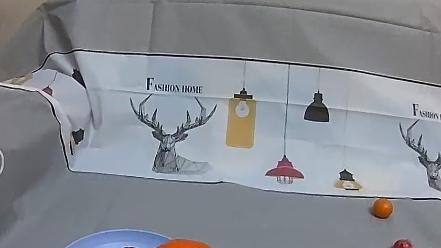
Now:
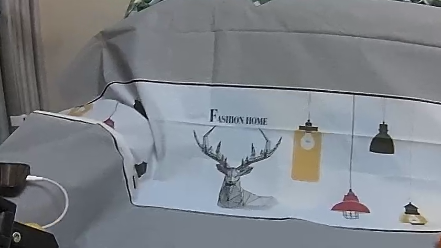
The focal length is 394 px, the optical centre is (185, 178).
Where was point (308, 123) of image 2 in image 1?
[243, 91]
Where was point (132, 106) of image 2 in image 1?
[71, 75]
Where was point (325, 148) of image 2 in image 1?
[259, 115]
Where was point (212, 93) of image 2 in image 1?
[149, 62]
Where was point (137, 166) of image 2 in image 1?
[74, 133]
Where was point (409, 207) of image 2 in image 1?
[344, 173]
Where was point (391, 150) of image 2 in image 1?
[326, 119]
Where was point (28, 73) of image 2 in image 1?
out of view
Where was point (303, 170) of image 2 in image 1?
[237, 136]
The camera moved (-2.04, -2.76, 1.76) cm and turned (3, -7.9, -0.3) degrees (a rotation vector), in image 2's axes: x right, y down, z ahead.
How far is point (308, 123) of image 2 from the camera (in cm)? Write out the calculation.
In image 1: (243, 91)
Lens distortion: too large to triangulate
Depth ≈ 81.0 cm
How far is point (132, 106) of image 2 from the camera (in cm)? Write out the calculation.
In image 1: (71, 75)
Lens distortion: too large to triangulate
Depth ≈ 88.5 cm
